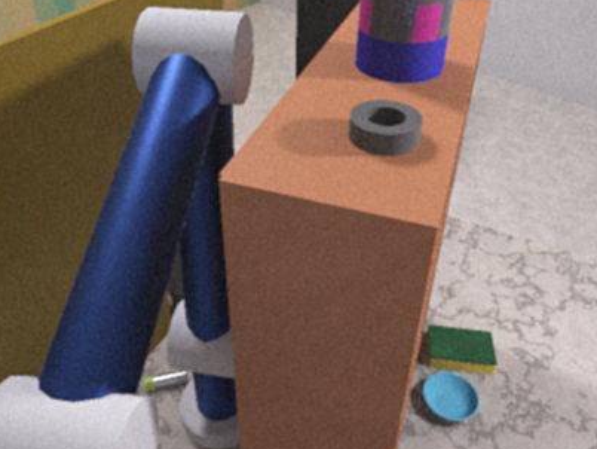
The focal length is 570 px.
How far back from the lens is the battery at pixel (165, 379) in m? Number only. 0.990
Depth comparison between the sponge at pixel (461, 350) and point (342, 249): which is farther? sponge at pixel (461, 350)
i need the depth for the bowl at pixel (452, 396)
[m] Number only. 0.997
What distance separates point (230, 296) from the camera in m? Number only. 0.487
Straight-line distance, the battery at pixel (165, 379) to point (149, 388) in m? Number only. 0.030
Check: point (210, 378) nearer than 1 m to camera? True or false? True.
What depth does the camera see point (495, 356) at in m? Number only. 1.029
